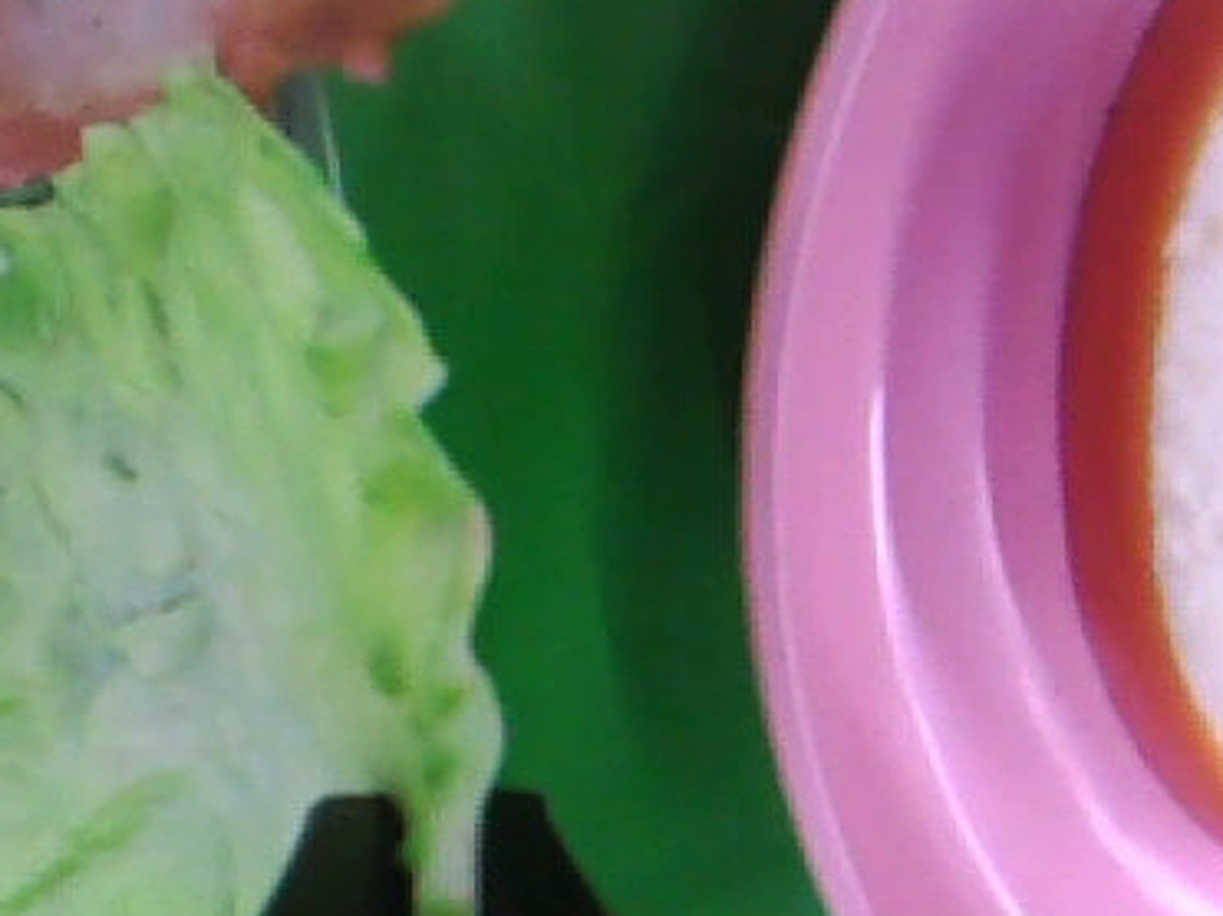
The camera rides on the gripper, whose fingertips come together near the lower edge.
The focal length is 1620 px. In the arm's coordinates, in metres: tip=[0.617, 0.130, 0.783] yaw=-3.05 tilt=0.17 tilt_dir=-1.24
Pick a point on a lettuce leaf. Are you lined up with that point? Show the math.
Lettuce leaf: at (130, 594)
Where the gripper would land: (424, 691)
Error right in the image ~ -0.026 m
Error up in the image ~ 0.016 m
Image right, in the arm's axes = (cos(yaw), sin(yaw)) = (cos(-3.05), sin(-3.05)) = (-0.996, -0.091)
Image up, in the arm's axes = (-sin(yaw), cos(yaw)) = (0.091, -0.996)
Move = error right * image right + error up * image up = -0.026 * (-0.996, -0.091) + 0.016 * (0.091, -0.996) = (0.027, -0.014) m
New position = tip + move = (0.617, 0.130) + (0.027, -0.014) = (0.644, 0.116) m
Distance to move = sqrt(0.027**2 + (-0.014)**2) = 0.030 m
Lined up (within 0.02 m)? 0.030 >= 0.02, so no
